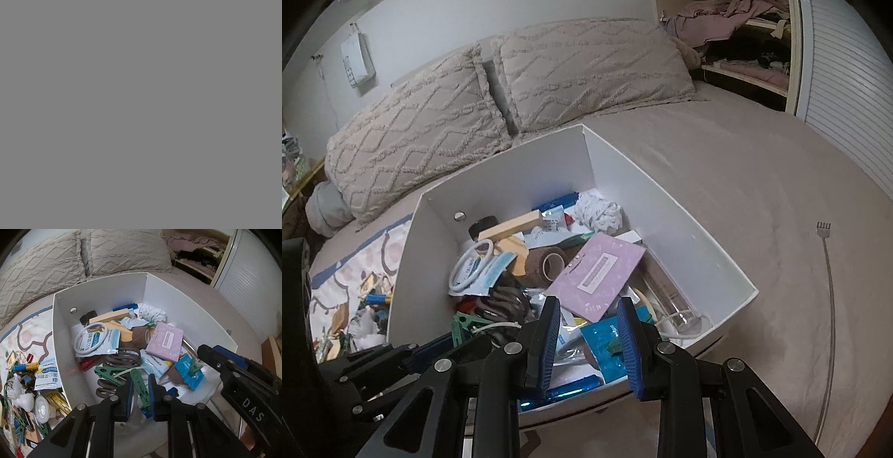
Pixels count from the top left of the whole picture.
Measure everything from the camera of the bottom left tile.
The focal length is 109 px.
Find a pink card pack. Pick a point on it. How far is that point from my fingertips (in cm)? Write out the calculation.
Where the fingertips would meet: pixel (139, 378), depth ≈ 13.1 cm
Pink card pack: pixel (165, 341), depth ≈ 21.9 cm
Forward = object depth - fingertip depth = 21.9 - 13.1 = 8.8 cm
Right of the fingertips ≈ 5.4 cm
Down from the fingertips ≈ -5.1 cm
Total distance = sqrt(forward^2 + right^2 + down^2) = sqrt(8.8^2 + 5.4^2 + (-5.1)^2) = 11.5 cm
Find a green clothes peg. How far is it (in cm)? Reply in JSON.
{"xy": [139, 384], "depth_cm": 11.1}
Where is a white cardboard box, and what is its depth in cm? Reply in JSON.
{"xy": [99, 287], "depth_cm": 22.2}
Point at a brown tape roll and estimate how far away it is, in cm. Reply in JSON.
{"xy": [141, 336], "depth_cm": 20.0}
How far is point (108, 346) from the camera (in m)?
0.179
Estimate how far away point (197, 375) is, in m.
0.184
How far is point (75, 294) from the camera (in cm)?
19.9
